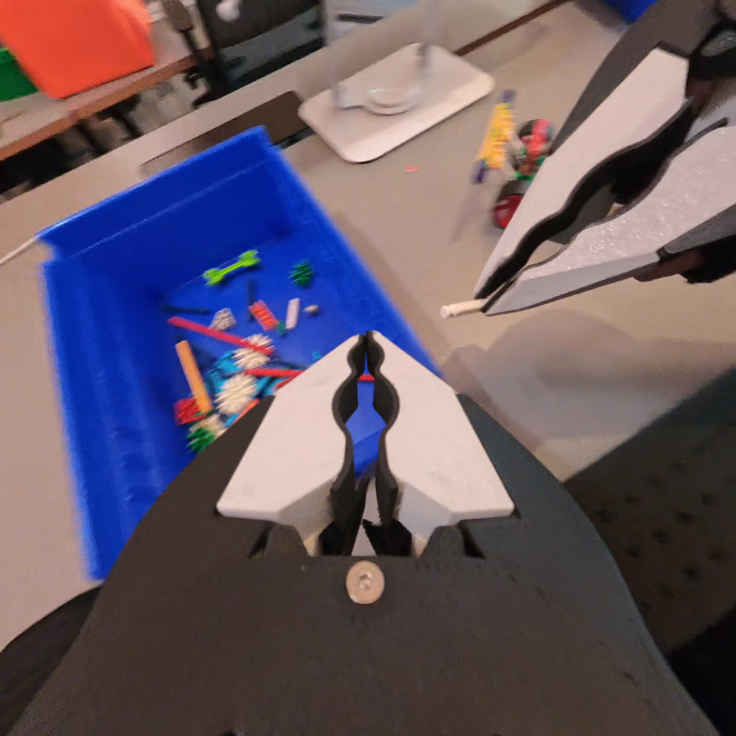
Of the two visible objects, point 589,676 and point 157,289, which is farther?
point 157,289

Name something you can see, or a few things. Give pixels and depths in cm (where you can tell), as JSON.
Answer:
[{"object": "white rod", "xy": [462, 308], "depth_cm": 15.0}, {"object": "built toy car", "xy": [513, 159]}, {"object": "bin", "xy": [119, 358], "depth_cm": 25.7}, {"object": "grey table", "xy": [557, 378], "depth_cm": 26.4}]

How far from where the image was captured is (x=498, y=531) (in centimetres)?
6.0

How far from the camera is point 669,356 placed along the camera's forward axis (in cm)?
25.8

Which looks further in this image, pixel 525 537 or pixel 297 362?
pixel 297 362

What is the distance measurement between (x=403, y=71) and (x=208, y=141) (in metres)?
0.296

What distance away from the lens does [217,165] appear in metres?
0.280

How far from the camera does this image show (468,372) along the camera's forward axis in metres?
0.276

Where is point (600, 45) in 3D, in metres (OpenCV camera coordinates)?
(0.310, -0.431, 0.412)

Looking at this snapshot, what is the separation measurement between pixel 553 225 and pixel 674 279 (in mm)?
252

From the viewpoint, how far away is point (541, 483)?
6.9cm

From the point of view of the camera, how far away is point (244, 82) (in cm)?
116.7

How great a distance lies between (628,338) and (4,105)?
85.15 inches

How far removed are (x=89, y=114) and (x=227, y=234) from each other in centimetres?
147.0

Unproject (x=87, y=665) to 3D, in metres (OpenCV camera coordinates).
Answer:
(-0.040, 0.042, 0.044)

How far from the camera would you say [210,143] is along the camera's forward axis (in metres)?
0.442

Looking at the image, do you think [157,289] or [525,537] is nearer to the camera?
[525,537]

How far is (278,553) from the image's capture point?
5.6cm
